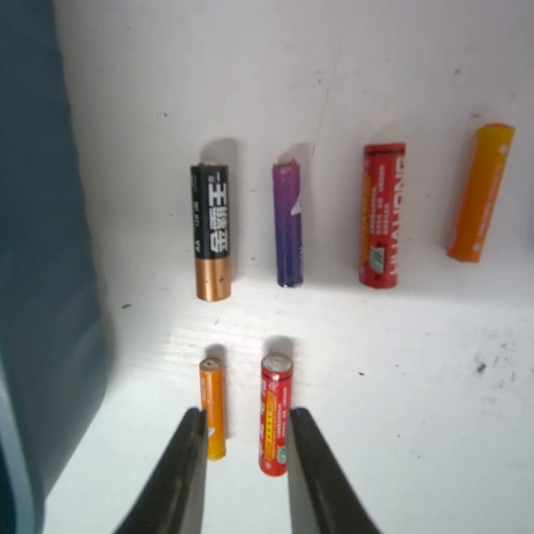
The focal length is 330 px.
> What's the forward offset of the red battery at pixel (275, 415) from the fingertips along the tool axis? (Unit: m) A rough figure will do. Reply in plain English.
Along where the gripper points, the separation between its tips and the red battery at pixel (275, 415) is 0.03 m.
> On which side, left or right, of the fingers is the red battery at pixel (275, 415)? Reply in plain English.
From the hand's current position, the red battery at pixel (275, 415) is to the right.
